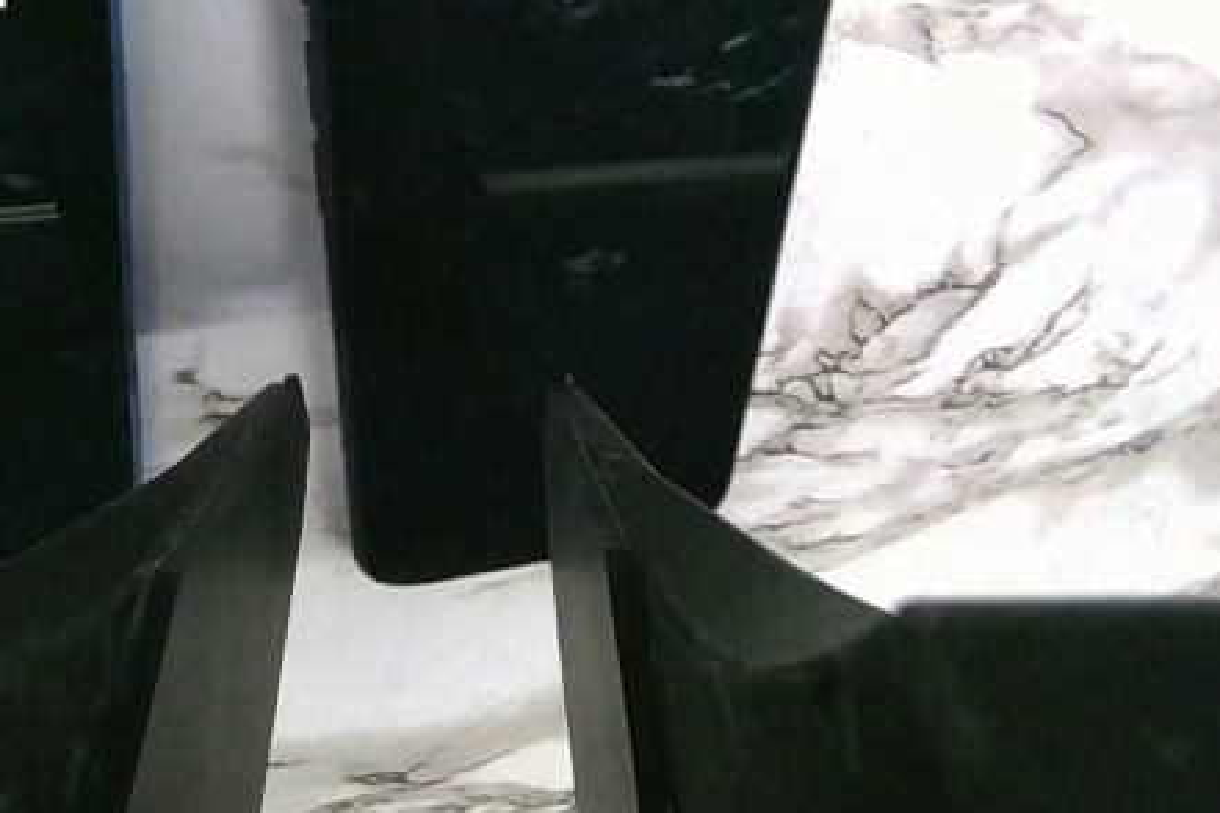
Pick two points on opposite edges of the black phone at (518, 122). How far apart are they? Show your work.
Real size ≈ 7.2 cm
Endpoints: (315, 129), (805, 113)
Size in the image = √((805 - 315)² + (129 - 113)²) = 490 px
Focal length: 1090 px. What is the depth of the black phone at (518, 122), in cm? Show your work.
Distance = focal length · real size / size in the image = 1090 · 7.2 / 490 = 16.0 cm
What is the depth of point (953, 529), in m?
0.244
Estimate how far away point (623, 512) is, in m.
0.097
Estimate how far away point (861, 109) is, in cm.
17.3
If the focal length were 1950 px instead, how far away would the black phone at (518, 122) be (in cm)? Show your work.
Distance = focal length · real size / size in the image = 1950 · 7.2 / 490 = 28.7 cm
